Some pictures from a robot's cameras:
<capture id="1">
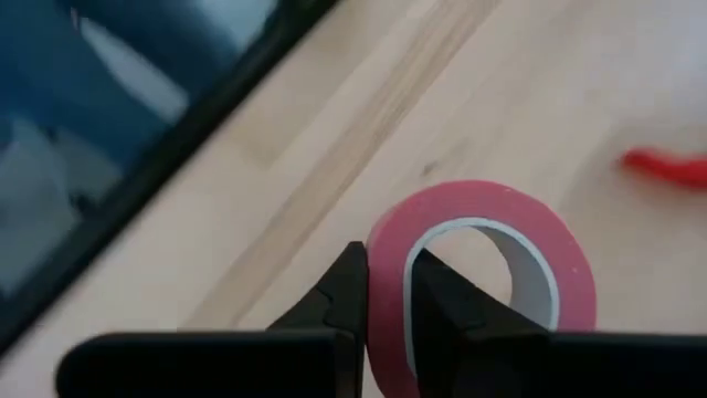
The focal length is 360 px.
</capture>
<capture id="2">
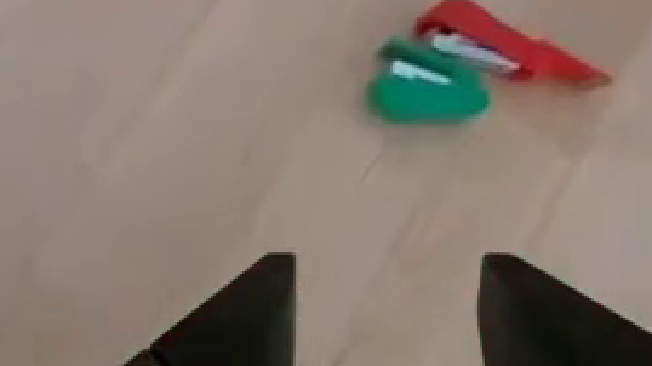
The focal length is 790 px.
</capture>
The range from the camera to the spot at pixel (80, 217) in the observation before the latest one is 209 mm.
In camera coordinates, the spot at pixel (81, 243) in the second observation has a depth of 247 mm.
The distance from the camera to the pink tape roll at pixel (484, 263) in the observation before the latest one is 168 mm.
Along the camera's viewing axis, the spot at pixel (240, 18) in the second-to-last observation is 239 mm out.
